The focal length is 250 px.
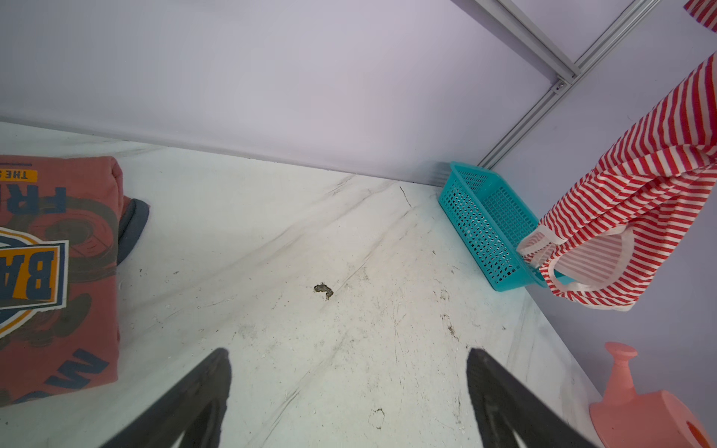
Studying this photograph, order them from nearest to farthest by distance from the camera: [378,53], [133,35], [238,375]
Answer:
1. [238,375]
2. [133,35]
3. [378,53]

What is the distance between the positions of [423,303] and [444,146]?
42.6 centimetres

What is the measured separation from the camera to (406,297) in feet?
1.514

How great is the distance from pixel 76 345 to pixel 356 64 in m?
0.493

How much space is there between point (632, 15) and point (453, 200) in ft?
1.688

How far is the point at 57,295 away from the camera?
219mm

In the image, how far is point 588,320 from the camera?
61.8 cm

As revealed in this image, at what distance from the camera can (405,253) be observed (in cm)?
53.3

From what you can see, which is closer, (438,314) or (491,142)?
(438,314)

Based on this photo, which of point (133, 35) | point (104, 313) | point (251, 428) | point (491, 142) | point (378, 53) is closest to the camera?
point (104, 313)

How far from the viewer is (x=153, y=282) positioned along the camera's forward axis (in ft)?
0.972

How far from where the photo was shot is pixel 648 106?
0.544m

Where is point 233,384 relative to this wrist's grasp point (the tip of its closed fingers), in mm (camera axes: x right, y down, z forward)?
(-128, 116, 180)

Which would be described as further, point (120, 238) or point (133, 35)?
point (133, 35)

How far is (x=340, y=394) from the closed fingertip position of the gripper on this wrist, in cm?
26.9

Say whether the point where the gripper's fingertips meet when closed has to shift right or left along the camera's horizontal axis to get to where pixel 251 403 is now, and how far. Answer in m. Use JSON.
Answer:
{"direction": "left", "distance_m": 0.107}

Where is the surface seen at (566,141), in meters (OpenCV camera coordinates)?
(0.564, -0.196, 0.662)

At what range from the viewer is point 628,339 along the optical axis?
1.850ft

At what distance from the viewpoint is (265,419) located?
268 mm

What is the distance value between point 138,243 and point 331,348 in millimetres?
275

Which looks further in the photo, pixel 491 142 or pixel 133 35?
pixel 491 142

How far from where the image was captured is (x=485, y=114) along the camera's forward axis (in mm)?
656

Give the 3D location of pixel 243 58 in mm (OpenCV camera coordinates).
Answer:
(-169, -236, 390)

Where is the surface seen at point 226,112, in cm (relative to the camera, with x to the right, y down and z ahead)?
(-22.1, -17.9, 44.3)

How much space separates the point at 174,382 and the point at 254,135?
0.390m

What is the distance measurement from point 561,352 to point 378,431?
51.8 cm

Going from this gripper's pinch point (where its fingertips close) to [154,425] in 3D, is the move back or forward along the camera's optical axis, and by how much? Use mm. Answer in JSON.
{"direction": "back", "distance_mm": 32}
